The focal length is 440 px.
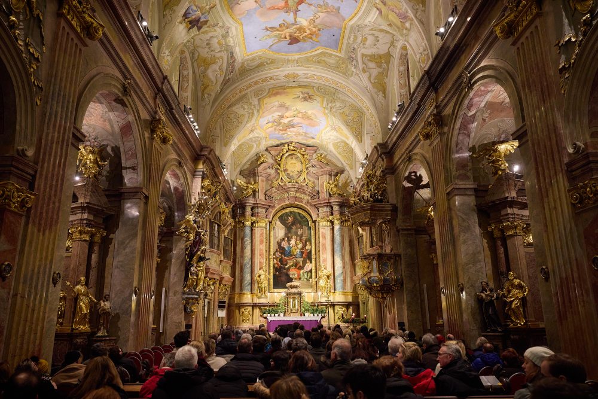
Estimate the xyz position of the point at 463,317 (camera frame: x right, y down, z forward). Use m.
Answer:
(3.70, 2.65, 9.92)

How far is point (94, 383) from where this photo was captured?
3244 millimetres

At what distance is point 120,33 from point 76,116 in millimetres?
2609

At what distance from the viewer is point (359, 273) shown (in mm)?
19984

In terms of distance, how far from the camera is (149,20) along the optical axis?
11.2m

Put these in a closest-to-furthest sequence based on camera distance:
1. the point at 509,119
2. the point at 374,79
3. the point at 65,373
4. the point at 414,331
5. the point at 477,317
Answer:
the point at 65,373
the point at 477,317
the point at 509,119
the point at 414,331
the point at 374,79

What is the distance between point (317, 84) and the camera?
60.9ft

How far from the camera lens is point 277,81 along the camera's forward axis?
18406mm

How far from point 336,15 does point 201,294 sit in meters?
10.2

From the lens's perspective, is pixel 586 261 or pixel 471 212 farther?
pixel 471 212

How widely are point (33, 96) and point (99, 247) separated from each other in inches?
211

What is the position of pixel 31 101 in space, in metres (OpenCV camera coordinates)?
(-3.69, -1.34, 6.09)

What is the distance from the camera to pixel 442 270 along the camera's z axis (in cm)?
1106

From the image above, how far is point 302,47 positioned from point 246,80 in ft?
8.55

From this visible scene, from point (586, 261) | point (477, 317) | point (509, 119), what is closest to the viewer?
point (586, 261)

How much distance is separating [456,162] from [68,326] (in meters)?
9.62

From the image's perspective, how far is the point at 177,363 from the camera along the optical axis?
365 centimetres

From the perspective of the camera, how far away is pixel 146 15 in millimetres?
10883

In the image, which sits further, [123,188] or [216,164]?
[216,164]

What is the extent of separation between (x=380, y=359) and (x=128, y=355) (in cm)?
560

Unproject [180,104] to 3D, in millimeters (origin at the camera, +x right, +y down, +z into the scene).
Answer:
(-3688, -2969, 13781)

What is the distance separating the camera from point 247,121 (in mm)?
20797

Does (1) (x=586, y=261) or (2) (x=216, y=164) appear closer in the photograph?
(1) (x=586, y=261)
